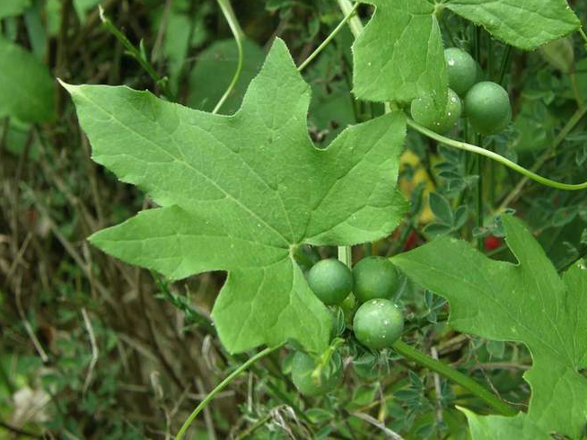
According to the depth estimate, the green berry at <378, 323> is 20.4 centimetres from the camera.
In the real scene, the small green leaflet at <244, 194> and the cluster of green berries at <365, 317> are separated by 2.8 centimetres, point to point.
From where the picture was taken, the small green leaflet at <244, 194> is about 21.2 centimetres away.
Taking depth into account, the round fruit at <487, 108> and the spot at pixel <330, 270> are 3.8 centimetres apart.
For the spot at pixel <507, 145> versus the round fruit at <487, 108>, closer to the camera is the round fruit at <487, 108>.
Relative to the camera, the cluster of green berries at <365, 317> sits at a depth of 20.5 centimetres.
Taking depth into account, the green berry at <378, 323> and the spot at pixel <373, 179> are 2.3 centimetres apart.
